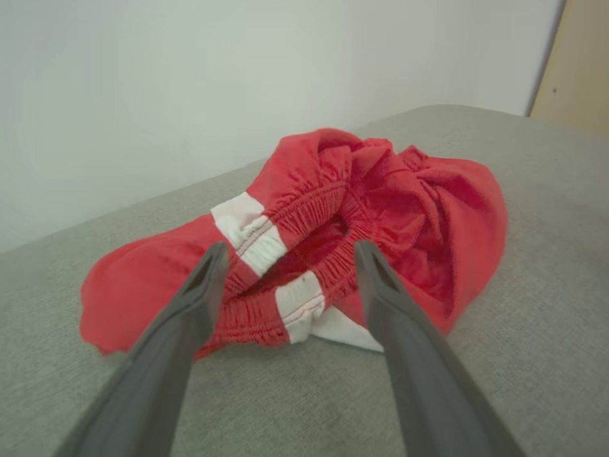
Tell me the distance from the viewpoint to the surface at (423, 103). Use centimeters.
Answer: About 82.4cm.
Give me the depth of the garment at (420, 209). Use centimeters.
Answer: About 19.2cm from the camera.
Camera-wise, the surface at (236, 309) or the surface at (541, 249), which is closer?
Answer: That's the surface at (236, 309).
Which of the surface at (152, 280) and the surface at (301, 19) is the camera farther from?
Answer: The surface at (301, 19) is further away.
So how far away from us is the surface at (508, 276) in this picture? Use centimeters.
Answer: Maybe 19.9cm.
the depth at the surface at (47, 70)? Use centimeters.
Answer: 35.1cm from the camera.
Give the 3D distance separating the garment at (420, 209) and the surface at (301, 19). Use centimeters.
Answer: Approximately 48.5cm.
